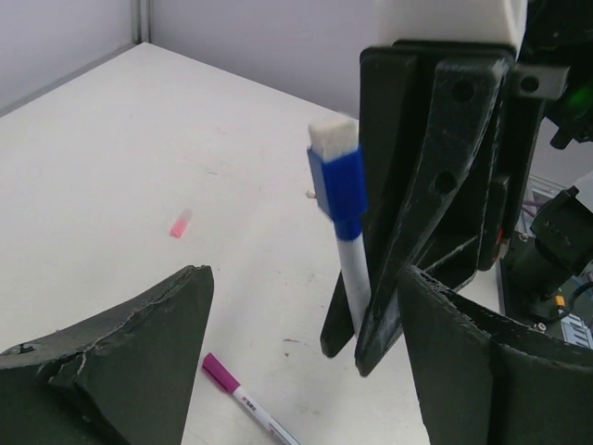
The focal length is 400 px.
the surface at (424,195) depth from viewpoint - 15.3cm
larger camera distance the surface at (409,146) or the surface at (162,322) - the surface at (409,146)
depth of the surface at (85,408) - 6.8cm
